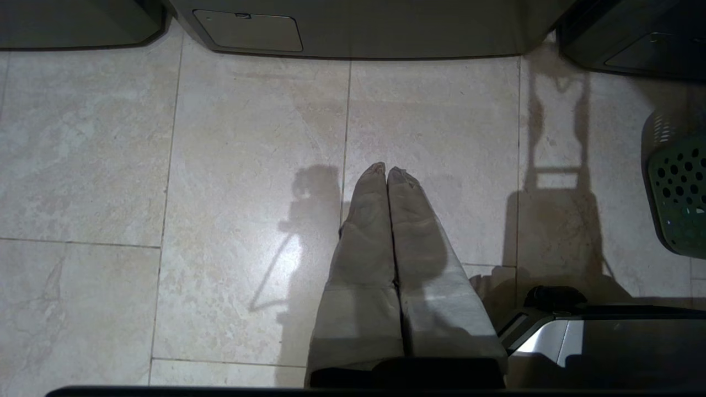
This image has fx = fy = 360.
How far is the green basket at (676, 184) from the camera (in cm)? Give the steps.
True span ~ 20.0 cm
Opposite edges: (676, 140), (676, 252)
Span in pixels = 252 - 140 = 112 px
Distance = focal length * true span / span in pixels = 360 * 20.0 / 112 = 64.3 cm
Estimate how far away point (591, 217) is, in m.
0.671
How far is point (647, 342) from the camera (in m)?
0.429
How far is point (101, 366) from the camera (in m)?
0.658
